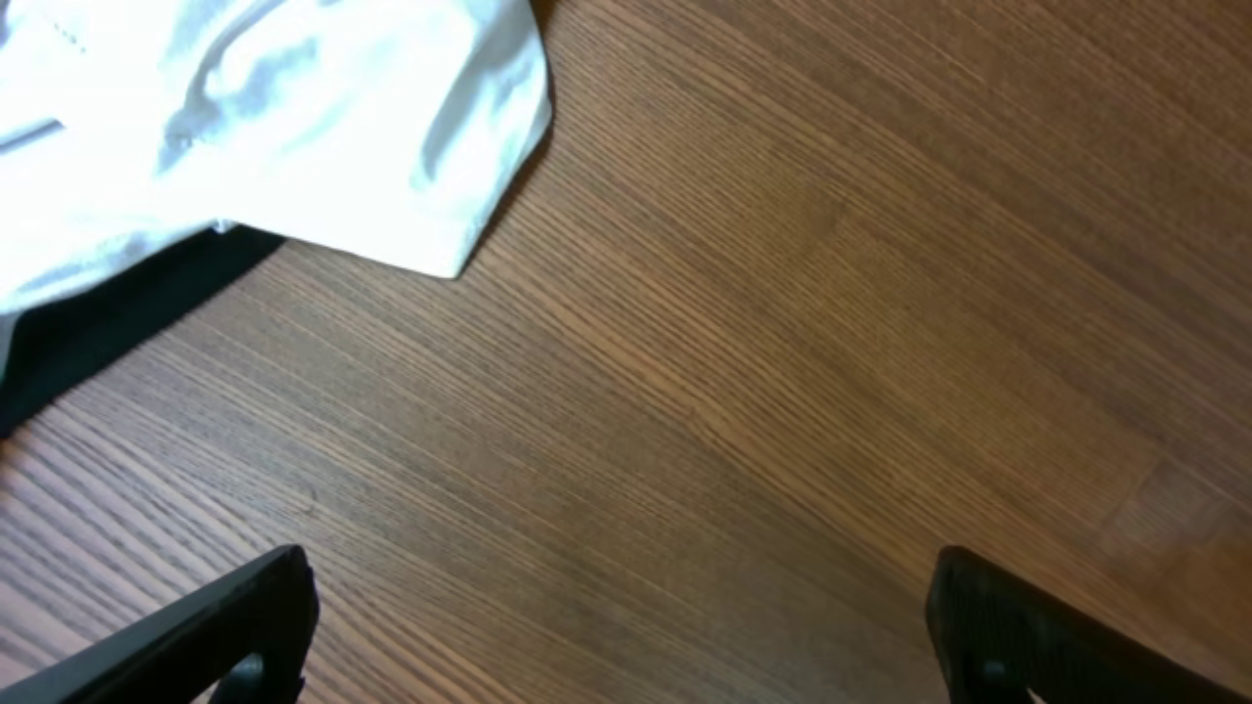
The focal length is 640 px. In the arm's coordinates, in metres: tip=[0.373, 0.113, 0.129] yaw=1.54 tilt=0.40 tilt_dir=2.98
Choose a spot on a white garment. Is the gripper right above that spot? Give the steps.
White garment: pixel (323, 120)
Spot straight below the gripper: (603, 422)
Offset right in the image ≈ -0.087 m
Offset up in the image ≈ 0.098 m
Image right, in the arm's axes = (cos(yaw), sin(yaw)) = (cos(1.54), sin(1.54)) = (0.031, 1.000)
Image up, in the arm's axes = (-sin(yaw), cos(yaw)) = (-1.000, 0.031)
Move = offset right × image right + offset up × image up = -0.087 × (0.031, 1.000) + 0.098 × (-1.000, 0.031) = (-0.101, -0.084) m
New position = tip + move = (0.373, 0.113) + (-0.101, -0.084) = (0.272, 0.029) m
Length of the move = √((-0.101)² + (-0.084)²) = 0.131 m
Lined up (within 0.02 m)? 0.131 ≥ 0.02, so no
